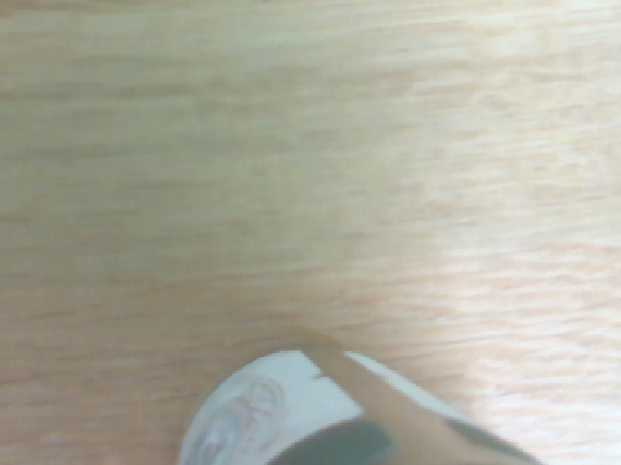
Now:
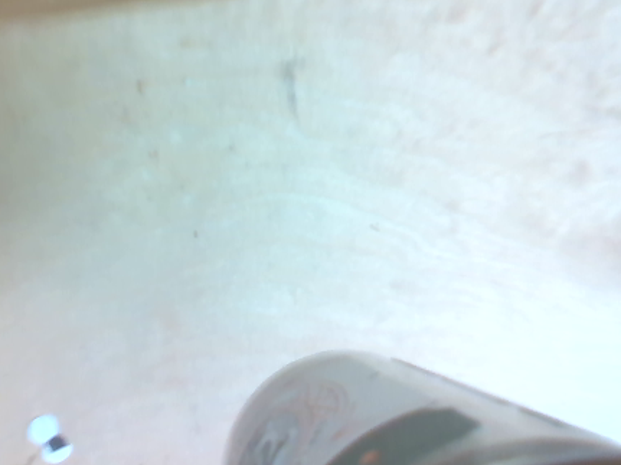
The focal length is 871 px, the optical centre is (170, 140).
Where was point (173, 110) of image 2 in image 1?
out of view
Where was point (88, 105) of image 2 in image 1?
out of view
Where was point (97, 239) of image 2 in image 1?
out of view
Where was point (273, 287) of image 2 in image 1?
out of view
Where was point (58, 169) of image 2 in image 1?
out of view
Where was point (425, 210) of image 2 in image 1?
out of view
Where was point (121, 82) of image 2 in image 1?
out of view
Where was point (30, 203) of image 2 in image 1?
out of view
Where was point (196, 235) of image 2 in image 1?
out of view
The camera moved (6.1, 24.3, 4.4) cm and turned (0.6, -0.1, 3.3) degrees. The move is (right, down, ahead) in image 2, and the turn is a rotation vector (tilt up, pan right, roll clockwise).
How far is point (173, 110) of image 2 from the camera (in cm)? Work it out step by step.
In image 1: out of view, so can't triangulate
Depth by eye ≈ 28.1 cm
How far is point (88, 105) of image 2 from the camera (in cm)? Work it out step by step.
In image 1: out of view, so can't triangulate
Depth by eye ≈ 28.0 cm
